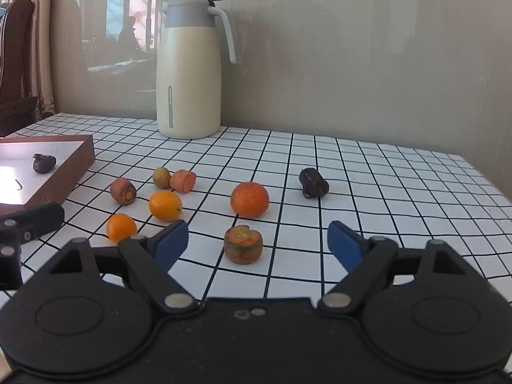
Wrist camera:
[INFO] the carrot stub_width: 0.035 metres
[INFO] gripper opening for the dark fruit: 0.030 metres
[INFO] the carrot stub or the greenish ball farther away: the greenish ball
[INFO] sensor-to-dark fruit distance: 0.321 metres
